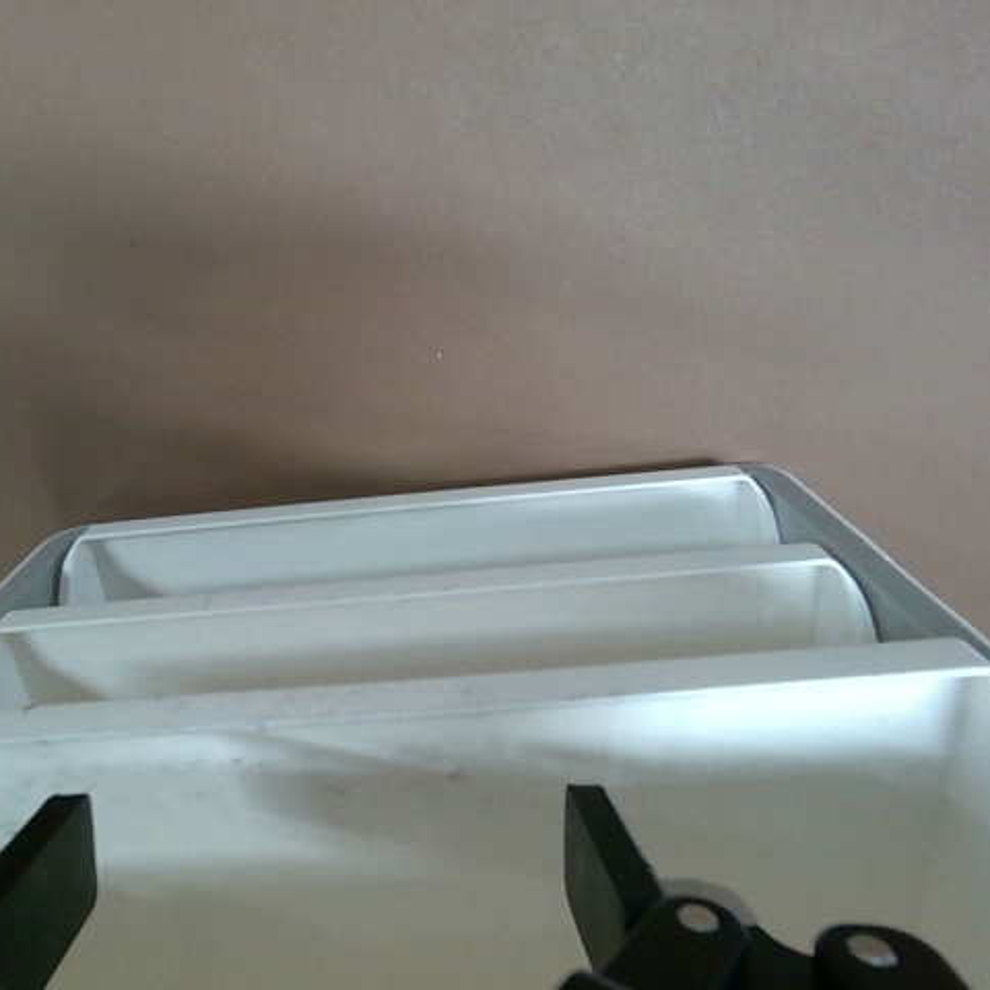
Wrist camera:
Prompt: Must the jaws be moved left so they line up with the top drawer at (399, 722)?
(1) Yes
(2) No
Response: (2) No

